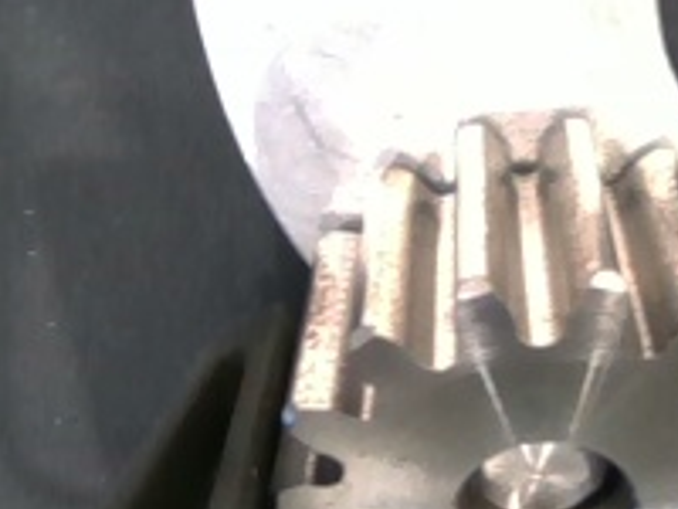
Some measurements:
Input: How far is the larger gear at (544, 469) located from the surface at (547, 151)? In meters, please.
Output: It's about 0.032 m.
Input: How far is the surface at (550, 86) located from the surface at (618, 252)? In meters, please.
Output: It's about 0.019 m.
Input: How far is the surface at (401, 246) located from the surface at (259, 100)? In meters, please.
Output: It's about 0.024 m.
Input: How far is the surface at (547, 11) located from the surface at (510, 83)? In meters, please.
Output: It's about 0.008 m.
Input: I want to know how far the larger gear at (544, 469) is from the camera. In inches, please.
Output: Looks like 4.0 in.
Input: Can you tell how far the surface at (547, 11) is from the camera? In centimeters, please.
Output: I'd say 10.8 cm.
